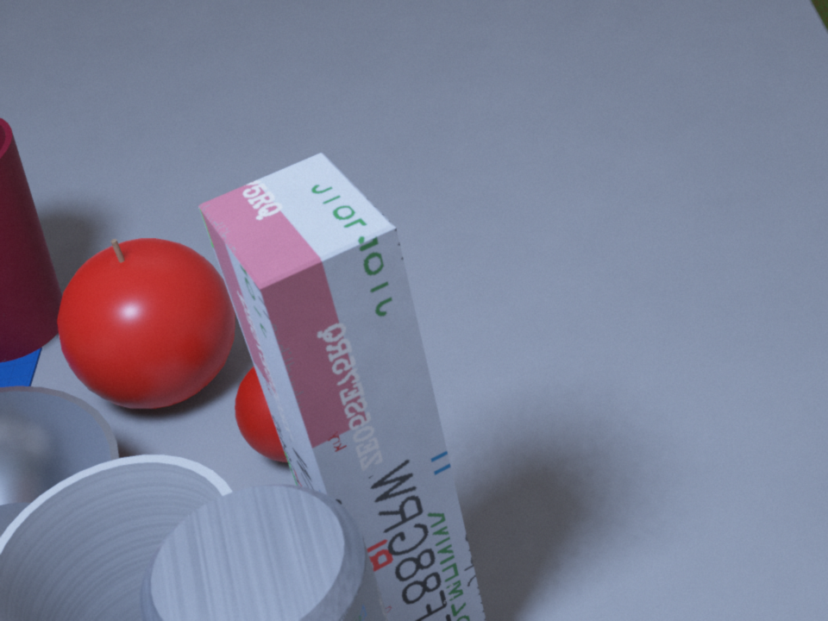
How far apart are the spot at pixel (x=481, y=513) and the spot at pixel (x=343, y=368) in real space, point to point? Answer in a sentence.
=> They're about 16.0 centimeters apart.
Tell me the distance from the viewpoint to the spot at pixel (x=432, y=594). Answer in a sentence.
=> The spot at pixel (x=432, y=594) sits about 37.4 centimeters away.
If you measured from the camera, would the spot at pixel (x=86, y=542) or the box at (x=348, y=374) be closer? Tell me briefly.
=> Should be the box at (x=348, y=374).
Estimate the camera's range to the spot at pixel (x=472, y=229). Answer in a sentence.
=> I'd say 58.8 centimeters.
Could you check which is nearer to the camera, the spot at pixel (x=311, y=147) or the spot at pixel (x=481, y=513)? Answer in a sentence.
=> That would be the spot at pixel (x=481, y=513).
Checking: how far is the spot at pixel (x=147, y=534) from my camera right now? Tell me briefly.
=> Roughly 37.7 centimeters from the viewpoint.
